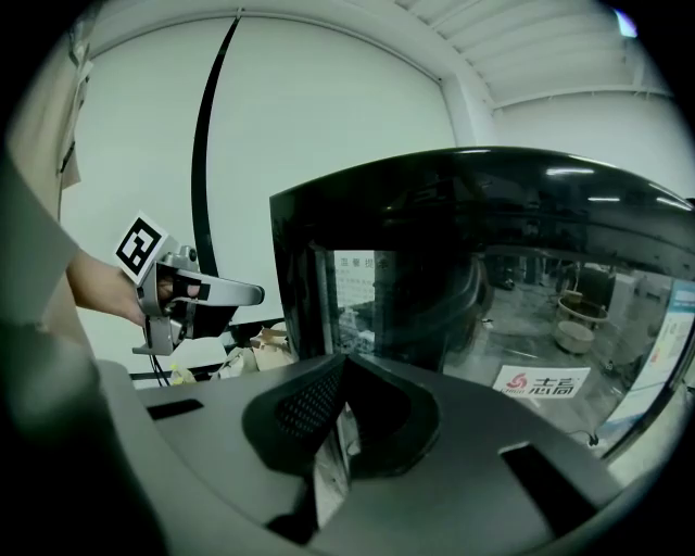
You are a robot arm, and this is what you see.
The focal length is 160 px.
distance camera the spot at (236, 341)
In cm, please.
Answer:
73.1 centimetres
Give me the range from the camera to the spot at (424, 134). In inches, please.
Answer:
35.2 inches
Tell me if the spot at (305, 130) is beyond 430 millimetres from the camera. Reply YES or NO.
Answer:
YES
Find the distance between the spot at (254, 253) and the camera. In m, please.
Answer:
0.664 metres
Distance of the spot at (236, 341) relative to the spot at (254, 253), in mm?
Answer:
489 millimetres
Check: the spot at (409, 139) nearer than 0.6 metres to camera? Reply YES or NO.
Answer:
NO
